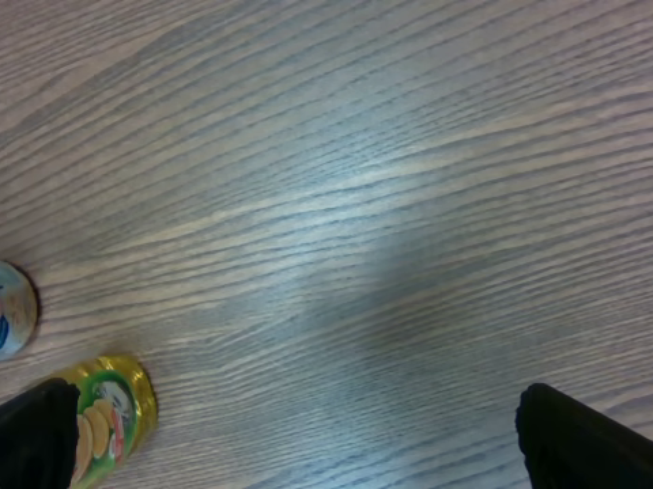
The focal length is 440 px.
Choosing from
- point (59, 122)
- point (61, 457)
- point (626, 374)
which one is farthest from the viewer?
point (59, 122)

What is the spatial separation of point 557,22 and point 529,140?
67 millimetres

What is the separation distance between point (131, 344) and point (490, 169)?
0.798 feet

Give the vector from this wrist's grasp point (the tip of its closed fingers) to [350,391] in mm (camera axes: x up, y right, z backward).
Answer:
(-53, 18, -168)

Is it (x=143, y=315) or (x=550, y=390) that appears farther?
(x=143, y=315)

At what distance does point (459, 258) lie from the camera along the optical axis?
10.08 inches

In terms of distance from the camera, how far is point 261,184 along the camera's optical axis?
26.6 cm

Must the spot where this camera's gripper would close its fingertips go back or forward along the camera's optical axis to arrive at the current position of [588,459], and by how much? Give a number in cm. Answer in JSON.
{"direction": "back", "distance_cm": 2.0}

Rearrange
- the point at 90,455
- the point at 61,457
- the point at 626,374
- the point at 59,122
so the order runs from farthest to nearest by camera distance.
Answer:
the point at 59,122 → the point at 626,374 → the point at 90,455 → the point at 61,457

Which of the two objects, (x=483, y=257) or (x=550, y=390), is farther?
(x=483, y=257)

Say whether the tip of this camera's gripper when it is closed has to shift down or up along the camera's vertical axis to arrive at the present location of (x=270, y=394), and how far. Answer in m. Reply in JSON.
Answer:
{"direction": "down", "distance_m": 0.057}

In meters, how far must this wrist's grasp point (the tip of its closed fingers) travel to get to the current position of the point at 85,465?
0.177

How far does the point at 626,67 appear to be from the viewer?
9.68 inches

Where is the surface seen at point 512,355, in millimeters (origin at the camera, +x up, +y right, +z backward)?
(-63, 105, -254)

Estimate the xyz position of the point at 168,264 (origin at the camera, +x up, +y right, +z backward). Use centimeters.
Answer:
(-1.2, -10.0, -27.3)

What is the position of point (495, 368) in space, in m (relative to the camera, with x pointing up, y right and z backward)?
(-0.071, 0.096, -0.255)

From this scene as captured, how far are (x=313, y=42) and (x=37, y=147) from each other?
0.192m

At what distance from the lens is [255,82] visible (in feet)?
0.870

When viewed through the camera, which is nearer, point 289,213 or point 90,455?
point 90,455

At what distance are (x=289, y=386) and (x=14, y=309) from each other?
17.4cm

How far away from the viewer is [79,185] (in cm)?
27.7

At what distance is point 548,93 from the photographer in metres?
0.250

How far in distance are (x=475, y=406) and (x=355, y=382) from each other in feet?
0.228

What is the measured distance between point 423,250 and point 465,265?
25mm

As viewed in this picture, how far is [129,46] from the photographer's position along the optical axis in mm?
272

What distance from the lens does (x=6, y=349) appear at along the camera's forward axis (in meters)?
0.259

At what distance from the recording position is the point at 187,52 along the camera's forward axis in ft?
0.882
